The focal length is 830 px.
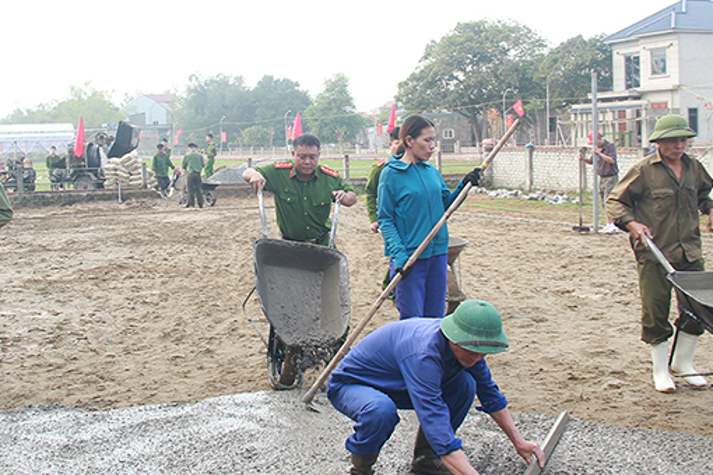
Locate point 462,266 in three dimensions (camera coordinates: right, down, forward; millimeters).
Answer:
(1347, 369, 10906)

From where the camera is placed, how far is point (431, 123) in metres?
4.96

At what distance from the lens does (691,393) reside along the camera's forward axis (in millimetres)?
5423

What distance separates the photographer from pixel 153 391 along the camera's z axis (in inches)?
218

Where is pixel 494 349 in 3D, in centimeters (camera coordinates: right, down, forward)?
(53, 44, 332)

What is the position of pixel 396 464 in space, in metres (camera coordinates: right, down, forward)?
(0.20, 1.15, 4.24)

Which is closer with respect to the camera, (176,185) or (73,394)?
(73,394)

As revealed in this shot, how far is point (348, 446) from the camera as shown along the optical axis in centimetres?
389

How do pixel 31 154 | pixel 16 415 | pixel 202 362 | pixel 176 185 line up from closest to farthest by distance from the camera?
pixel 16 415 → pixel 202 362 → pixel 176 185 → pixel 31 154

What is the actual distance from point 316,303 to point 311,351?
367mm

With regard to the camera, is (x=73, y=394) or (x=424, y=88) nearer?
(x=73, y=394)

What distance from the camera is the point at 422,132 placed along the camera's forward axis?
487cm

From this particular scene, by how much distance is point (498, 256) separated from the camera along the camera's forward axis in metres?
11.7

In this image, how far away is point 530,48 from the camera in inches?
2373

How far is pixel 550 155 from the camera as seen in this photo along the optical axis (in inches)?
926

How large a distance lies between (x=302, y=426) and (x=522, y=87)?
55.5 m

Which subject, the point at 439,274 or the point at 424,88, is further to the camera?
the point at 424,88

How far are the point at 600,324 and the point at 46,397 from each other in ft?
15.0

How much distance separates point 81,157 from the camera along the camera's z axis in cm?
2593

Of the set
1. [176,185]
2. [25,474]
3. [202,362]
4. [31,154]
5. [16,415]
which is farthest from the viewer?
[31,154]

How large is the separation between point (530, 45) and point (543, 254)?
51.5 metres

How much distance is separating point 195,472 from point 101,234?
12.4 m

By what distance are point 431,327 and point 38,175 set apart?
128 feet
